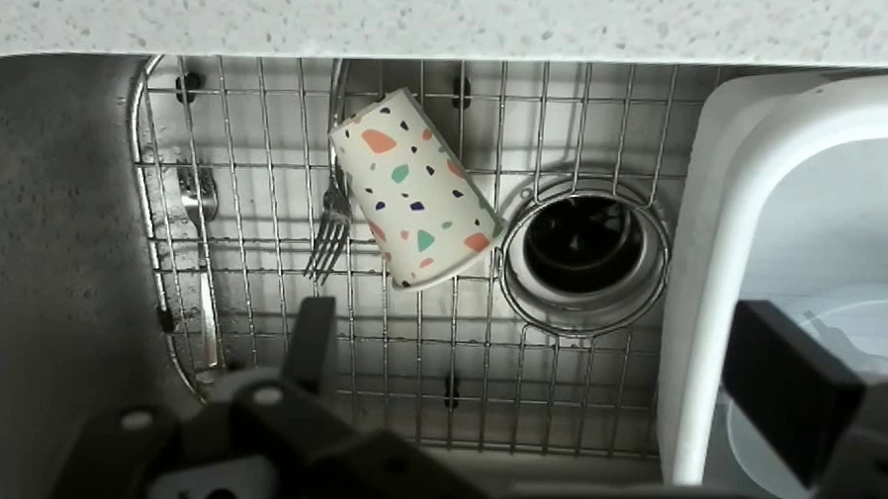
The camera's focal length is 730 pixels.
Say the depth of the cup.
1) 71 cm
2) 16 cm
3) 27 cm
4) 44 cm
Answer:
4
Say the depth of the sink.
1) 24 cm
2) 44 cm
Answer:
2
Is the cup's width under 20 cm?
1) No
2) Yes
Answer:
2
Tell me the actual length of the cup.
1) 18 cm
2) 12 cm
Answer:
2
